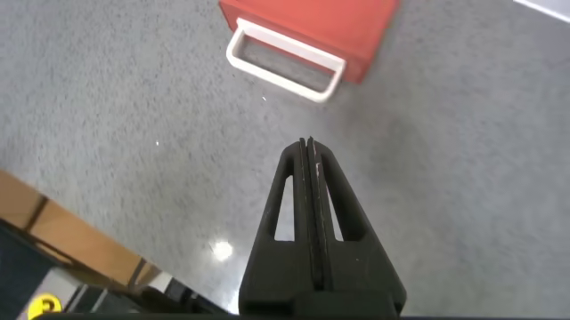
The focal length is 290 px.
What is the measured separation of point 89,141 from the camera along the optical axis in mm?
427

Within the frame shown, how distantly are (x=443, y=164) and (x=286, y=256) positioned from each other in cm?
36.7

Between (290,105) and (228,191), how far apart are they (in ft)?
0.485

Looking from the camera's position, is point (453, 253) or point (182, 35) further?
point (182, 35)

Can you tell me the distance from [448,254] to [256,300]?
14.83 inches

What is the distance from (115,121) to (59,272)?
245 millimetres

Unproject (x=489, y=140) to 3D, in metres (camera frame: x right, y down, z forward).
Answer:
(0.270, -0.030, 0.375)

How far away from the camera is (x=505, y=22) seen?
391 mm

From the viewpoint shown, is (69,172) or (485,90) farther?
(69,172)

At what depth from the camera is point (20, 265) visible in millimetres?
437

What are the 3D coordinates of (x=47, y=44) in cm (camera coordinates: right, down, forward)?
(-37.2, -18.9, 45.3)

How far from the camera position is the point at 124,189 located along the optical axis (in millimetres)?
413

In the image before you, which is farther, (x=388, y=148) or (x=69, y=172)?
(x=69, y=172)

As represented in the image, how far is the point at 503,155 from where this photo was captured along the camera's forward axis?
371 mm

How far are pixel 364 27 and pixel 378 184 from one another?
0.194 m

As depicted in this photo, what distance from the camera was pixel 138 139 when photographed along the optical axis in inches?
16.54

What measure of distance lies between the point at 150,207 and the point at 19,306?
254 millimetres

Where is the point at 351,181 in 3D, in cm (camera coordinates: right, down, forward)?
(9.1, 2.5, 38.5)

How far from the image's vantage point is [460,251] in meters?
0.362

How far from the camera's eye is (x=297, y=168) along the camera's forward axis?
0.107 meters

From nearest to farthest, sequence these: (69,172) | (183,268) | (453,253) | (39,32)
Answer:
(453,253) → (183,268) → (69,172) → (39,32)

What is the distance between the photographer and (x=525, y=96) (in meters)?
0.377

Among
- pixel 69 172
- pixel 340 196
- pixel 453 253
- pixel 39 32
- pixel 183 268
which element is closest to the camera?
pixel 340 196
